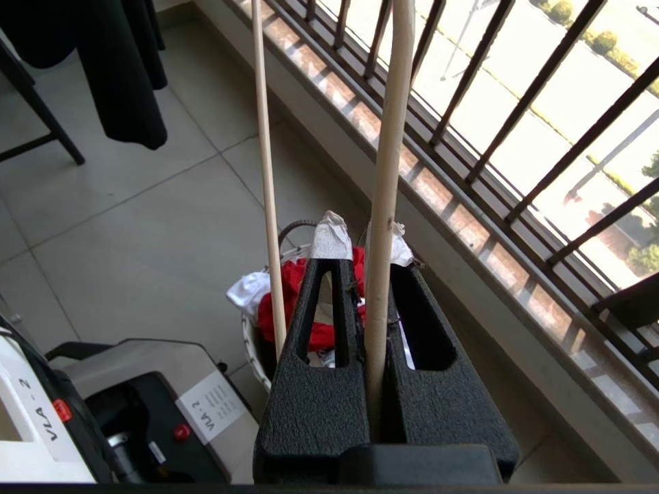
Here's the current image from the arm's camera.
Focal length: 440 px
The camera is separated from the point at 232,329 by 114.5cm.
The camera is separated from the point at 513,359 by 109.9cm.
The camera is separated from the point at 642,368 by 87.9cm.
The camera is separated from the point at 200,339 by 112.2cm.
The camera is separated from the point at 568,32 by 69.7cm.
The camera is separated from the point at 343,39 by 116.6cm.
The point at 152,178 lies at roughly 131.6cm from the camera.
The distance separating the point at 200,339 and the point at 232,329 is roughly 8.1cm.
